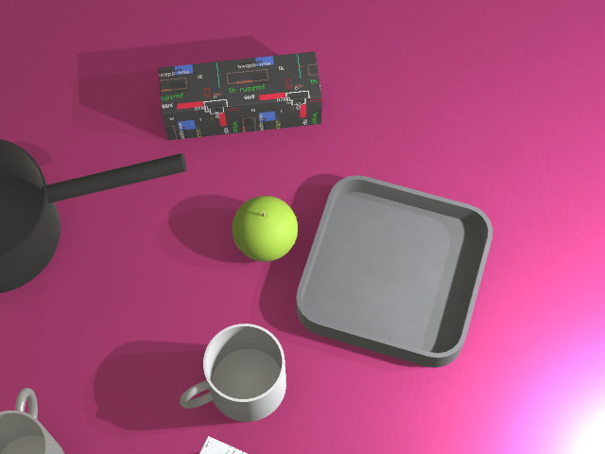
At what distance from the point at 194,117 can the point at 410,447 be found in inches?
19.14

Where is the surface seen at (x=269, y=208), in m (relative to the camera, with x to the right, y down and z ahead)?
(-0.039, -0.022, 1.333)

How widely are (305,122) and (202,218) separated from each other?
18.6 centimetres

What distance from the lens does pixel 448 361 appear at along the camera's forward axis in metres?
1.317

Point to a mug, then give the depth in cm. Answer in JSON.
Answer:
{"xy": [25, 429], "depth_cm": 126.7}

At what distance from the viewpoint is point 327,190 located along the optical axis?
142.3 centimetres

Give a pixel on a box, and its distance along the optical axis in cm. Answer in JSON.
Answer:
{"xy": [240, 96], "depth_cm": 140.0}

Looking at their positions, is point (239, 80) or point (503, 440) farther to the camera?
point (239, 80)

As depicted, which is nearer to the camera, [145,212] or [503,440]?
[503,440]

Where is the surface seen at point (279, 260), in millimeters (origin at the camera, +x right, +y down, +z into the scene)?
(-29, 41, 1383)

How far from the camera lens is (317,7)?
1540mm

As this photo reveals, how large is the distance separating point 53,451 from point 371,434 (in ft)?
1.178

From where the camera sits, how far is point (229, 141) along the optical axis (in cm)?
145.4

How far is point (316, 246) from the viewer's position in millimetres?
1350

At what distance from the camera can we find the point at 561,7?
5.046ft

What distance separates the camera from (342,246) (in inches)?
54.63

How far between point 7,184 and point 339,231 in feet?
1.403

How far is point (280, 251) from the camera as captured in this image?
133.9 cm
